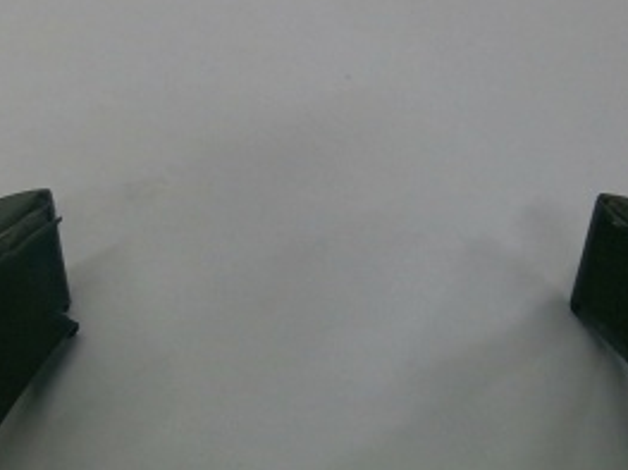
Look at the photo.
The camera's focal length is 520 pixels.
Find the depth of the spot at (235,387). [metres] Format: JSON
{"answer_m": 0.085}
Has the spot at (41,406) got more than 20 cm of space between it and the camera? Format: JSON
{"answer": false}
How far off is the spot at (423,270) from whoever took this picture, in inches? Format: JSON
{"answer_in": 3.9}
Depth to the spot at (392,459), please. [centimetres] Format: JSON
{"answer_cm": 8.1}
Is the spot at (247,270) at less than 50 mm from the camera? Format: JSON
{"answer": false}
